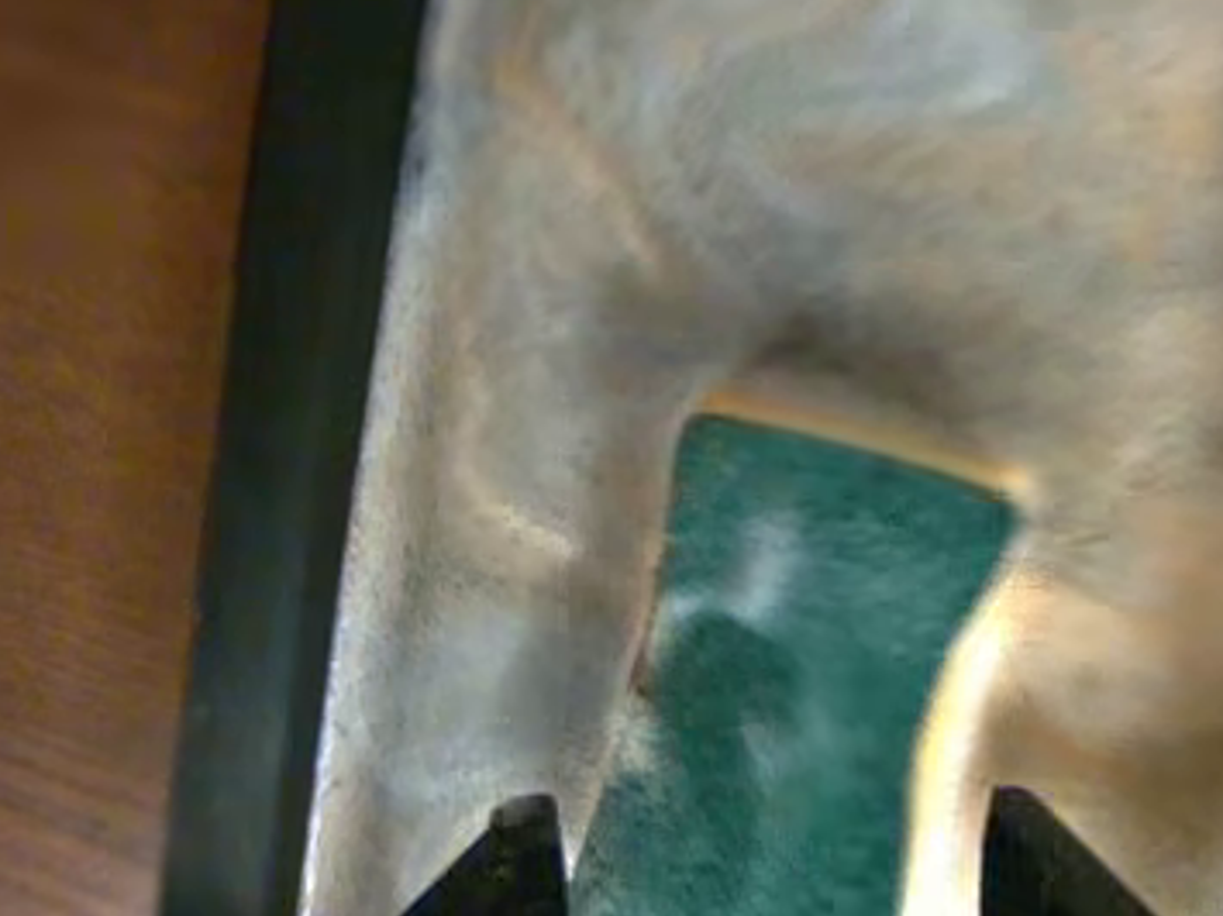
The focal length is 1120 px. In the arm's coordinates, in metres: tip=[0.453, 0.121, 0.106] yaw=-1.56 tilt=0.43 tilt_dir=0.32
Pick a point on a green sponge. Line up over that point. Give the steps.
Green sponge: pixel (800, 714)
Spot straight below the gripper: (844, 653)
Gap right in the picture ≈ -0.006 m
Gap up in the picture ≈ -0.010 m
Picture right, in the arm's axes = (cos(yaw), sin(yaw)) = (cos(-1.56), sin(-1.56)) = (0.011, -1.000)
Picture up, in the arm's axes = (-sin(yaw), cos(yaw)) = (1.000, 0.011)
Move = gap right × picture right + gap up × picture up = -0.006 × (0.011, -1.000) + (-0.010) × (1.000, 0.011) = (-0.010, 0.006) m
Goal = tip + move = (0.453, 0.121) + (-0.010, 0.006) = (0.443, 0.127) m
Distance to move = √((-0.010)² + 0.006²) = 0.012 m
Lined up to begin with (within 0.02 m)? 0.012 < 0.02, so yes
